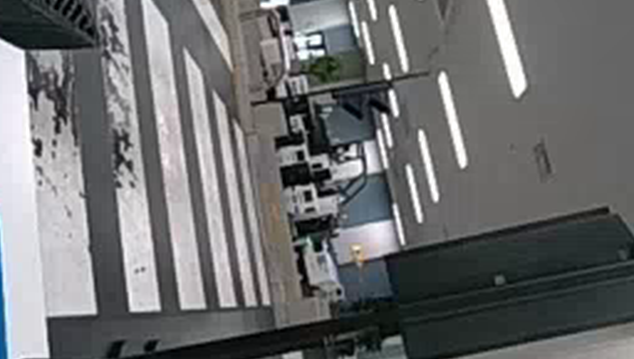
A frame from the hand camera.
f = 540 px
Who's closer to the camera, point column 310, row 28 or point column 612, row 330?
Point column 612, row 330.
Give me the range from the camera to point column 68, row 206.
About 2.10 m.
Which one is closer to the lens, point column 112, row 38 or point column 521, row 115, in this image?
Point column 112, row 38.
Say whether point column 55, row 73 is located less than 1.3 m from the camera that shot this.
No.
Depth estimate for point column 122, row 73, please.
About 3.05 m.
